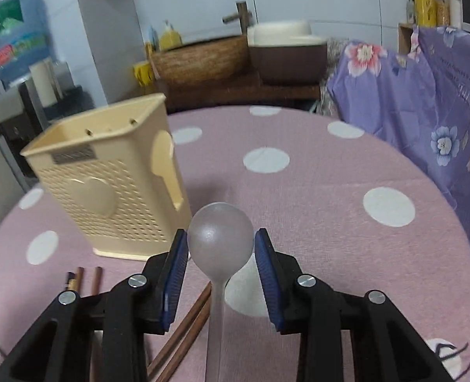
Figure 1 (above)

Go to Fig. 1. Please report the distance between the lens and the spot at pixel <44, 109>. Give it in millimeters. 633 mm
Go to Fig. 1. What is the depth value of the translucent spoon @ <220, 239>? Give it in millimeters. 125 mm
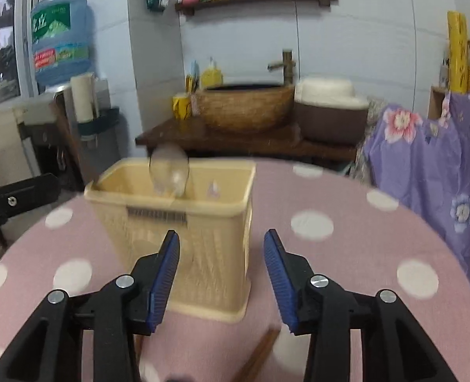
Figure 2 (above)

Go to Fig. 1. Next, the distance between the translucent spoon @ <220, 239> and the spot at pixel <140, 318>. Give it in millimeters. 67 mm
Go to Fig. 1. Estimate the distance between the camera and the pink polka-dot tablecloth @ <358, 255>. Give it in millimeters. 213 mm
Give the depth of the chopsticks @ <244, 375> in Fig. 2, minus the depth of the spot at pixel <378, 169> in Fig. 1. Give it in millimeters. -130 mm
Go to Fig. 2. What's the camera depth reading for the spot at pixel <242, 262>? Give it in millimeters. 195 mm
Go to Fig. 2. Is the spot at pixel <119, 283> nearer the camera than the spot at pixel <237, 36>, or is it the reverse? the spot at pixel <119, 283>
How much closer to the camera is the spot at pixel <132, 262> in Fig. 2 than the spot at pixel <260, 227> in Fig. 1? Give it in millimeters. 49 mm
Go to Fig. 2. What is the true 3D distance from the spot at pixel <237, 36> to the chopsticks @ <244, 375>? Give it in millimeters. 1201 mm
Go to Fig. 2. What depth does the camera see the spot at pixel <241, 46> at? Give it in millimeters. 988 mm
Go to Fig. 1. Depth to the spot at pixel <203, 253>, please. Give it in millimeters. 124 mm
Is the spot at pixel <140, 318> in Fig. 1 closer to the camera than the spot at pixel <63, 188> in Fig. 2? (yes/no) yes
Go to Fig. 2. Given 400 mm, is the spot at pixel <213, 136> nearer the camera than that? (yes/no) no
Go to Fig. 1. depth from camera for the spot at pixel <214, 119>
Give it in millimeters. 510 mm
